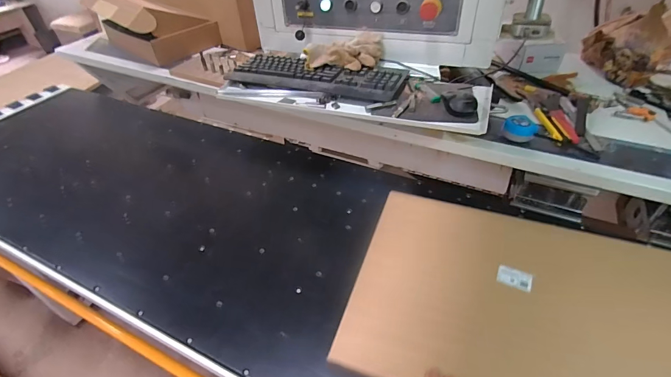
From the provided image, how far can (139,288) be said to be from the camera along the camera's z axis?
2.289 feet

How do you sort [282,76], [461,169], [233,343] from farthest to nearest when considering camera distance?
[461,169] → [282,76] → [233,343]

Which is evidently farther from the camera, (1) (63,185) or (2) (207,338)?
(1) (63,185)

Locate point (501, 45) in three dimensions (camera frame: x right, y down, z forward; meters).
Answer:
(0.492, -0.423, 1.040)

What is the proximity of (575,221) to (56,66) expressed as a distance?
181.5 cm

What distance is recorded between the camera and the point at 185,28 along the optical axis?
1110 millimetres

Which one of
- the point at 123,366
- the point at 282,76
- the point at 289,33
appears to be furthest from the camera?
the point at 123,366

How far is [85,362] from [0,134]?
36.13 inches

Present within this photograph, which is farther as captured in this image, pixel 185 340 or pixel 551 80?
pixel 551 80

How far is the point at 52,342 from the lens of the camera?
1433mm

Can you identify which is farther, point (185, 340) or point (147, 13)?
point (147, 13)

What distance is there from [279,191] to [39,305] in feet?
4.608

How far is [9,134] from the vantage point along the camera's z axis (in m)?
1.065

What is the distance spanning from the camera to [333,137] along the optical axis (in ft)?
4.233

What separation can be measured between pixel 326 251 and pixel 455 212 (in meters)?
0.304

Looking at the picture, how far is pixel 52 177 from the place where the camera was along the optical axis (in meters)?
0.938

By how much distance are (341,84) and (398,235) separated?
1.193ft

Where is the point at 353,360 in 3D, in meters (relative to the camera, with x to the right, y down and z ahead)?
(0.029, 0.277, 0.562)

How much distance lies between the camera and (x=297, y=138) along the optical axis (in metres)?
1.554

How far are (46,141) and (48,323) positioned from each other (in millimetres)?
896

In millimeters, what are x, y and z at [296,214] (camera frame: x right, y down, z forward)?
(-92, 63, 836)

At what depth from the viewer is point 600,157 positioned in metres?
0.748

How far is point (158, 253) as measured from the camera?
0.761 meters
